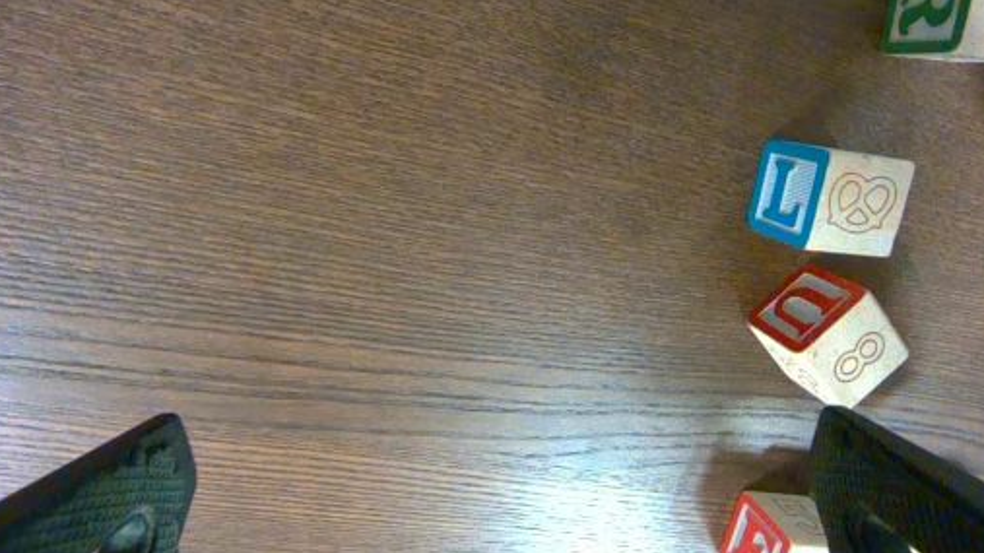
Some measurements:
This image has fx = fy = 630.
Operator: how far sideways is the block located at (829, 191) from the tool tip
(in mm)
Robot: 93 mm right
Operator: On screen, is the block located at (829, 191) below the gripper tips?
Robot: No
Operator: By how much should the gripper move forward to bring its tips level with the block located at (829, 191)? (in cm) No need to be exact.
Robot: Roughly 9 cm
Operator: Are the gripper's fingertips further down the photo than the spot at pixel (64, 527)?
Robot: No
